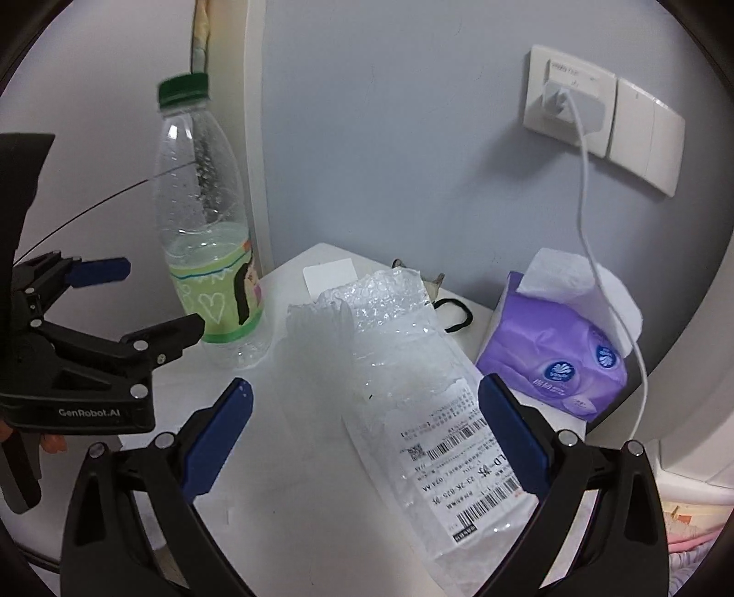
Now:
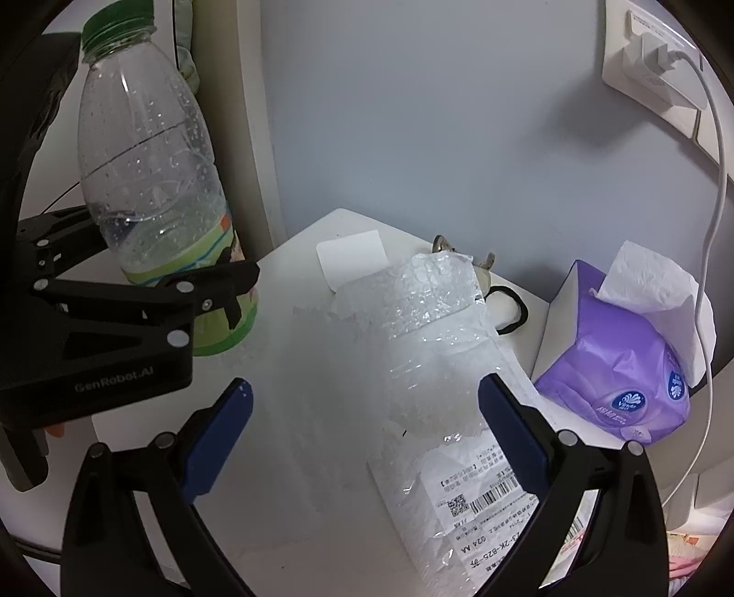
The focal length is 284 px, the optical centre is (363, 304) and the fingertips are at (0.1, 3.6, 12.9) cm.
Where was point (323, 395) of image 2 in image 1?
[309, 372]
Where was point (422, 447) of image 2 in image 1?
[384, 408]
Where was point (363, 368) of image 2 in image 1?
[339, 354]
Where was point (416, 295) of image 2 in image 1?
[378, 301]
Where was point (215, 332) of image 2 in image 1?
[229, 323]
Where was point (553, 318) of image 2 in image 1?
[493, 318]
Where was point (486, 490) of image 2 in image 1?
[439, 442]
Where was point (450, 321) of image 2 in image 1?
[404, 319]
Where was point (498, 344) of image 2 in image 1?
[443, 335]
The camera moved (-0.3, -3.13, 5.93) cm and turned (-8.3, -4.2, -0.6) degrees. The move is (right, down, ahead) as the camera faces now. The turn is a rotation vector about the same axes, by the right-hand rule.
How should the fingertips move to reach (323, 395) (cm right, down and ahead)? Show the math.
In image 1: (309, 372)
Lens distortion: small
Corrected for the turn = (309, 372) rotated by (8.3, 4.2, 0.6) degrees = (331, 329)
Shift in y = 329 - 395 = -66 px
Pixels from centre = 329 - 304 = 25 px
Depth = (focal length * move down - pixels from centre * move ahead) / shift = (284 * (-3.13) - 25 * 5.93) / (-66) = (-888.92 - 148.25) / (-66) = -1037.17 / (-66) = 15.7 cm
Right of the camera ~ -2.3 cm
Down from the camera ~ 5.3 cm
Offset = (right, down, depth) - fingertips = (-2.3, 5.3, 15.7) - (0.1, 3.6, 12.9) = (-2.4, 1.7, 2.8) cm
Is that point where the fingertips would close? no
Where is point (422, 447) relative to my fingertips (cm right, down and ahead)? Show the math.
In image 1: (384, 408)
Lens distortion: too large to triangulate
Depth by eye ~ 13.3 cm
Right of the camera ~ 3.1 cm
Down from the camera ~ 7.5 cm
Offset = (right, down, depth) - fingertips = (3.1, 7.5, 13.3) - (0.1, 3.6, 12.9) = (3.0, 3.9, 0.4) cm
Is that point where the fingertips would close? no
